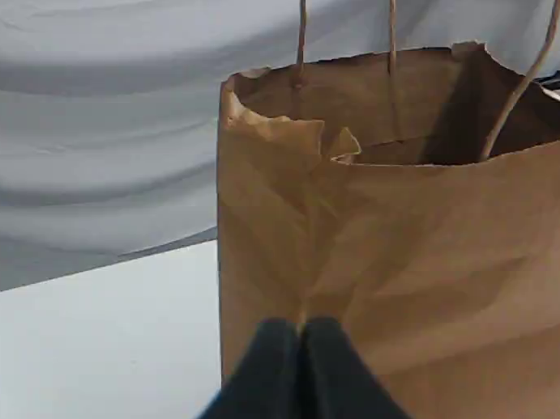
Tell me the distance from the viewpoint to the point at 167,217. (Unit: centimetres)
Estimated at 156 centimeters.
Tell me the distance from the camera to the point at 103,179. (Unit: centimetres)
I'd estimate 144 centimeters.
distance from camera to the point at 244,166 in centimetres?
I'd estimate 41 centimeters.
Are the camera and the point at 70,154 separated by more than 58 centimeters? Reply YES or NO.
YES.
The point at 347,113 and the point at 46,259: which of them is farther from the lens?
The more distant is the point at 46,259.
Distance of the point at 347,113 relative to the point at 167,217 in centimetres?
Best guess: 111 centimeters.
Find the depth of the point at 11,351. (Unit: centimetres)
It's 65 centimeters away.
